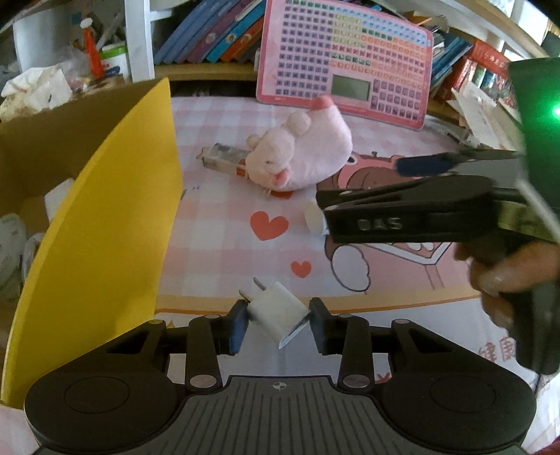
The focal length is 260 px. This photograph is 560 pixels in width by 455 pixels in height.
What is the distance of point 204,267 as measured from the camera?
0.658 ft

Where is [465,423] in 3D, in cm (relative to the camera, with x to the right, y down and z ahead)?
(4.1, 4.1, 3.6)

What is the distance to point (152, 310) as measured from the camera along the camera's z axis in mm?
168

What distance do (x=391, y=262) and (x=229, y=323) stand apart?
17.4 cm

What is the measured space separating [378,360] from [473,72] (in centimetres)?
70.6

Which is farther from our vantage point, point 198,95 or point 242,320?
point 198,95

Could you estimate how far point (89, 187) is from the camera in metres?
0.09

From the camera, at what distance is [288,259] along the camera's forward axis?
21.5 cm

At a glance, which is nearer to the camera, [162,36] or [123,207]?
[123,207]

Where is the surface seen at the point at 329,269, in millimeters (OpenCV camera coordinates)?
(40, 23, 213)

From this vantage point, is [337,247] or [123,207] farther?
[337,247]

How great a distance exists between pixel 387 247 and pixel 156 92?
0.775ft

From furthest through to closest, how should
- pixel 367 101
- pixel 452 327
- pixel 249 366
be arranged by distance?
pixel 367 101, pixel 452 327, pixel 249 366

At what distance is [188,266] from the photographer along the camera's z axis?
0.20 meters

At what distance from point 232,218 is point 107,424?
8.16 inches

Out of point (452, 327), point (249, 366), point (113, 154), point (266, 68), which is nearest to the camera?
point (113, 154)

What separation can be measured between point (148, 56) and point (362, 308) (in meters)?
0.50

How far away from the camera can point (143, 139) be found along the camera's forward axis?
0.14 m

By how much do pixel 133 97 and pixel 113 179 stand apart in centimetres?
10.2

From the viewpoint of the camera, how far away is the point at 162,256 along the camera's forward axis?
0.20 m

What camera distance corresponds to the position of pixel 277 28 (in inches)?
12.81

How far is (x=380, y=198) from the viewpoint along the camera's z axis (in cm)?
12.3

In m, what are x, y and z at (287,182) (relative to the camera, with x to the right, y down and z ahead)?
(0.005, -0.052, 0.228)
